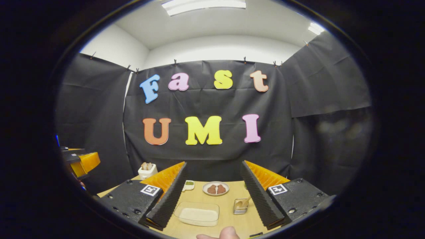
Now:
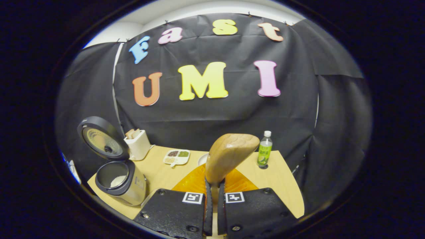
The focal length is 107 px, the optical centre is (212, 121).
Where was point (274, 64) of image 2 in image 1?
[257, 116]
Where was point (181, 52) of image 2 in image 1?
[187, 103]
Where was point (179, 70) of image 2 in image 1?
[185, 120]
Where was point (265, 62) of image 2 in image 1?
[250, 115]
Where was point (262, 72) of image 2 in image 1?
[248, 125]
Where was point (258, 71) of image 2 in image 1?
[244, 123]
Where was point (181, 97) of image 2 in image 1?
[187, 142]
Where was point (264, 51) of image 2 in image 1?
[251, 104]
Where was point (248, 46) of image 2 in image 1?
[239, 100]
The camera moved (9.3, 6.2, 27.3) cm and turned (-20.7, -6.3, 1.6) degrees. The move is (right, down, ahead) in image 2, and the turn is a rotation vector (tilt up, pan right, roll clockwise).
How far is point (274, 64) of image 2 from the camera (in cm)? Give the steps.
Match in image 1: (257, 116)
Lens distortion: too large to triangulate
Estimated depth ≈ 57.1 cm
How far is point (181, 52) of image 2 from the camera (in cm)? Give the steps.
Match in image 1: (187, 103)
Lens distortion: too large to triangulate
Estimated depth ≈ 64.8 cm
